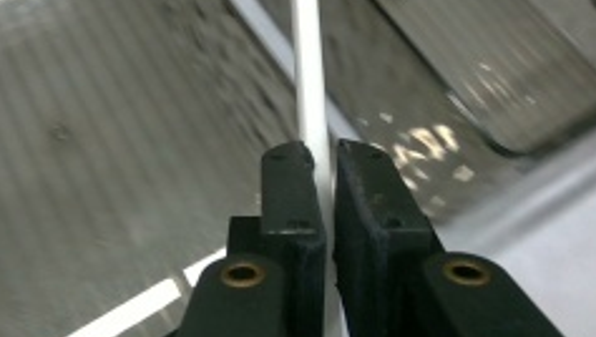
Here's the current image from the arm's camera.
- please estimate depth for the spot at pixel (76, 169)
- 24.4 cm.
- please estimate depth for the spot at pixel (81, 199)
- 23.8 cm.
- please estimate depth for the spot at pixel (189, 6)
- 24.2 cm.
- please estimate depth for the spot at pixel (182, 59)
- 27.8 cm.
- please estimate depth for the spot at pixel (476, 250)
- 25.7 cm.
